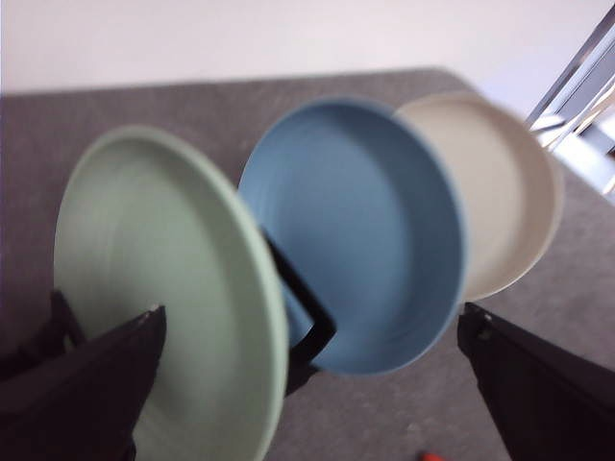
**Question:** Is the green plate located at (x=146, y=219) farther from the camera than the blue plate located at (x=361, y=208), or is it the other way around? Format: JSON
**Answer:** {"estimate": "blue plate"}

